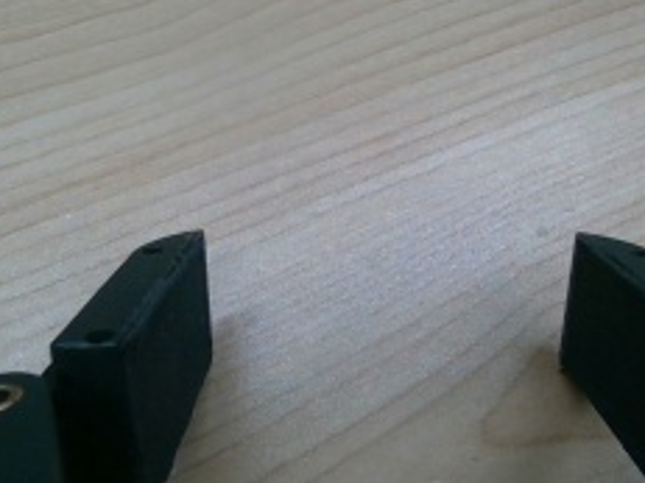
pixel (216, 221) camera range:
12.1 cm
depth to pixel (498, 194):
12.5 cm
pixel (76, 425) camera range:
6.7 cm
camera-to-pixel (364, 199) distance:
12.4 cm
